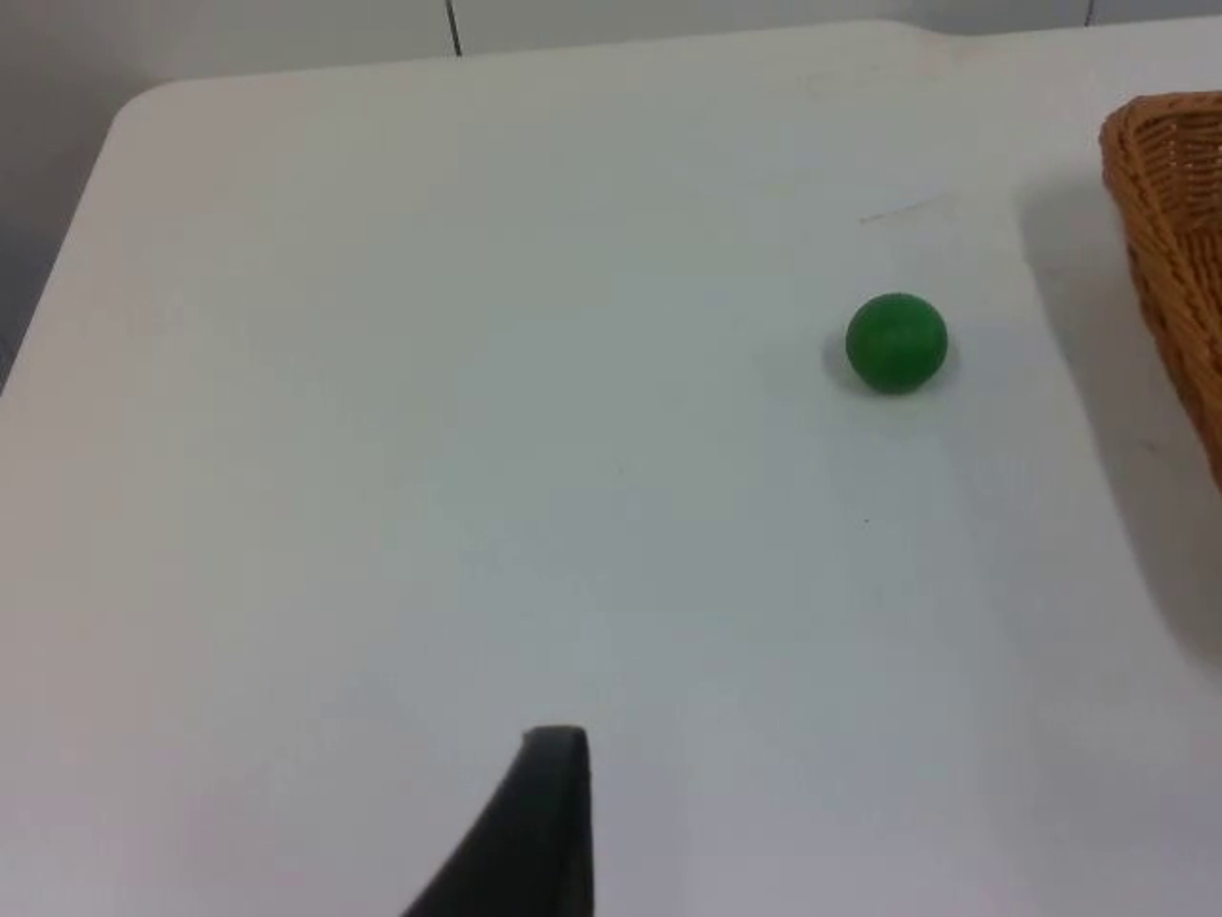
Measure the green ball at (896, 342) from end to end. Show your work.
Actual span ≈ 4.4 cm
Endpoints: (860, 379), (933, 306)
Span in the image = √((933 − 860)² + (379 − 306)²) = 103 px
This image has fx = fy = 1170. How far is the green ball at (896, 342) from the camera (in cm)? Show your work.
Depth = focal length × actual span / span in the image = 1170 × 4.4 / 103 = 50.0 cm
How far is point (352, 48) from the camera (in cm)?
73.3
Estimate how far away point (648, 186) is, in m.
0.64
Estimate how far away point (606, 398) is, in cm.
54.0
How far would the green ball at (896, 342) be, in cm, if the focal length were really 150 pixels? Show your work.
Depth = focal length × actual span / span in the image = 150 × 4.4 / 103 = 6.4 cm
